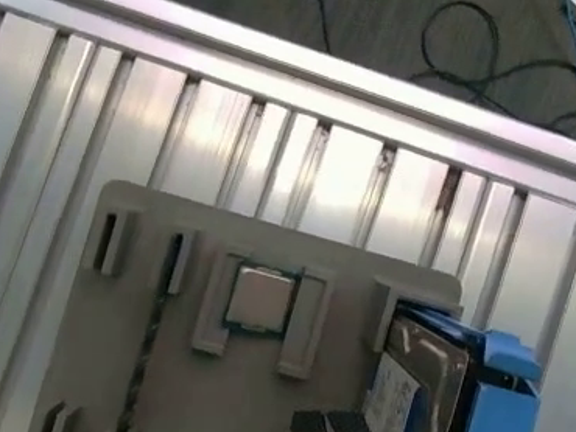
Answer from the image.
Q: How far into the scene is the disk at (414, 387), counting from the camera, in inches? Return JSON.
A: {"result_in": 9.3}
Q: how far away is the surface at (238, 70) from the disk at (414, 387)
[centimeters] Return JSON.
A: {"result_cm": 20.6}
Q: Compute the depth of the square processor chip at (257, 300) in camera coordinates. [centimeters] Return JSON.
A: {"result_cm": 33.1}
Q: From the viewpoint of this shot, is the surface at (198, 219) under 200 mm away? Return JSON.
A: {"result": false}
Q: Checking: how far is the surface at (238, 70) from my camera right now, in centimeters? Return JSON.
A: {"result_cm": 35.5}
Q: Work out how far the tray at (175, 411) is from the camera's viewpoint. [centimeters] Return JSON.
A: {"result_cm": 33.7}
